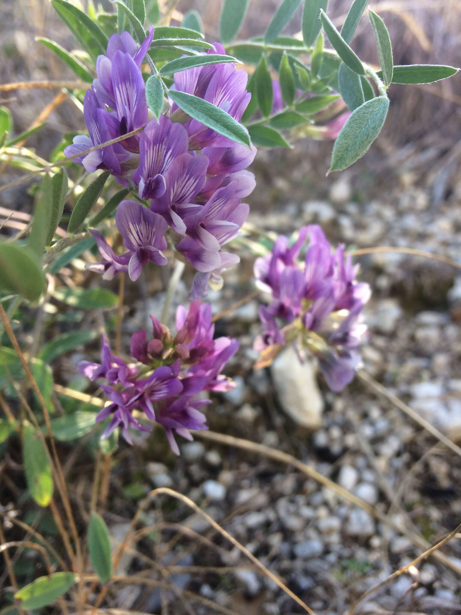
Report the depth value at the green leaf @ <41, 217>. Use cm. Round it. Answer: Maybe 9cm.
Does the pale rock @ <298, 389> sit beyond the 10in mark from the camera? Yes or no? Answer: no
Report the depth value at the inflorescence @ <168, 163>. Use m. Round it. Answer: It's 0.10m away.
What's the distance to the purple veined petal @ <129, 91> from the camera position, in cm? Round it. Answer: Its depth is about 11cm.
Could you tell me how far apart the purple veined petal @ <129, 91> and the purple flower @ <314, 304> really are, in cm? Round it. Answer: It's about 6cm.
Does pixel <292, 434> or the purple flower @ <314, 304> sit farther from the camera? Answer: Pixel <292, 434>, it's more distant.
